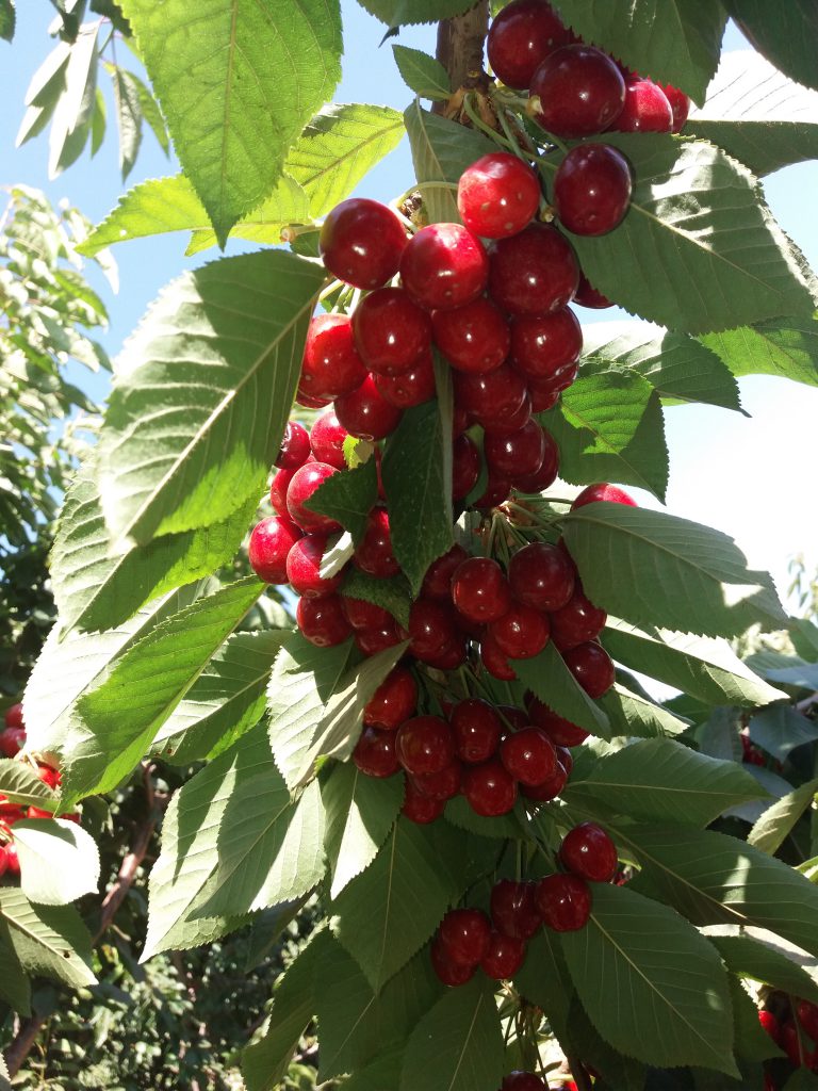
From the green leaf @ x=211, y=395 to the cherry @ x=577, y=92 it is 0.13 m.
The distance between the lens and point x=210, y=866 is 0.45 m.
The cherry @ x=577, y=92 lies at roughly 0.34 m from the camera.
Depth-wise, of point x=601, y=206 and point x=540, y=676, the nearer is point x=601, y=206.
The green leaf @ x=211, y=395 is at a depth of 0.32 m.
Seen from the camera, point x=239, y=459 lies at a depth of 0.33 m.
